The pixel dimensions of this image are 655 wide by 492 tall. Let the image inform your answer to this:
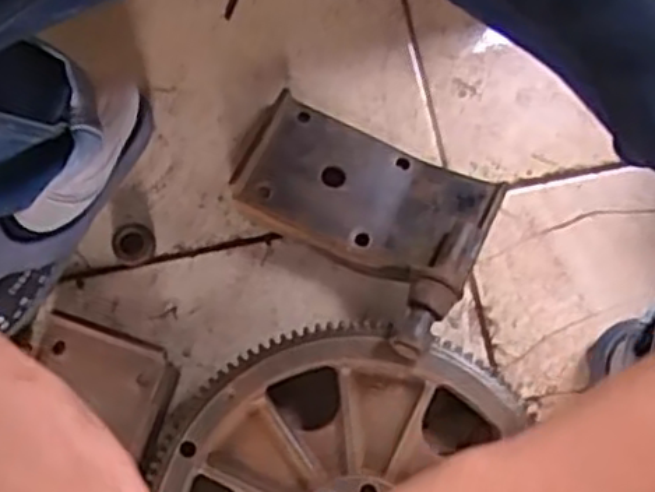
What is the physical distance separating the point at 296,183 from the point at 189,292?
125mm

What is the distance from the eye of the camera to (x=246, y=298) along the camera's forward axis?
0.722m

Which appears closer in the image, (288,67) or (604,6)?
(604,6)

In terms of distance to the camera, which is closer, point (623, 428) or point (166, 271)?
point (623, 428)

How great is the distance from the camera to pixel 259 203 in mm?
708

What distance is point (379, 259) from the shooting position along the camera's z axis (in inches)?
27.37

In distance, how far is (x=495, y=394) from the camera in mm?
662

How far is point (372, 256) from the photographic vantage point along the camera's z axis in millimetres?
698

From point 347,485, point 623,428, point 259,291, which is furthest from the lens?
point 259,291

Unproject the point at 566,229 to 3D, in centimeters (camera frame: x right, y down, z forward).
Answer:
(19.4, -1.3, 73.0)

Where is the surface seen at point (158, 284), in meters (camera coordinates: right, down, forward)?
(-0.139, 0.032, 0.723)

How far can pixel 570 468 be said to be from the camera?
0.199 metres

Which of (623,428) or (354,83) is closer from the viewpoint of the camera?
(623,428)

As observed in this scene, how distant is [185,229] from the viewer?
731 millimetres

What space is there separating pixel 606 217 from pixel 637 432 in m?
0.560

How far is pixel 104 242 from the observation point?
73.2 centimetres

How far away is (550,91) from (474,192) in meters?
0.115

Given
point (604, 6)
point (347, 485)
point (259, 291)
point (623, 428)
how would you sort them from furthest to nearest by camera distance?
point (259, 291), point (347, 485), point (604, 6), point (623, 428)

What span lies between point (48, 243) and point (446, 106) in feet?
1.130

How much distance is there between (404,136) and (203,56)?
7.22 inches

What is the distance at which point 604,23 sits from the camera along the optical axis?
358mm

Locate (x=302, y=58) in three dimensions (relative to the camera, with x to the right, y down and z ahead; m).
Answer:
(-0.021, -0.160, 0.752)

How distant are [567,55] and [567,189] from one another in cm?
35.1
